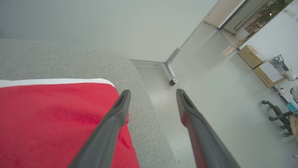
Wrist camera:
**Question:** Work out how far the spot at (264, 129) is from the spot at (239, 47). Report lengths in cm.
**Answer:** 229.3 centimeters

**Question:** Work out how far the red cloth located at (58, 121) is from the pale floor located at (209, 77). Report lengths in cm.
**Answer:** 156.3 centimeters

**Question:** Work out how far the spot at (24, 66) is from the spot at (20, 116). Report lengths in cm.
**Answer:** 11.8 centimeters

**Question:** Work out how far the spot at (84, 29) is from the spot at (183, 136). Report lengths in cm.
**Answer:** 81.3 centimeters

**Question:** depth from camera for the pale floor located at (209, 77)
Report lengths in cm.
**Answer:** 142.7 centimeters

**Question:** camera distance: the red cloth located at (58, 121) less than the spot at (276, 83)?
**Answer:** yes

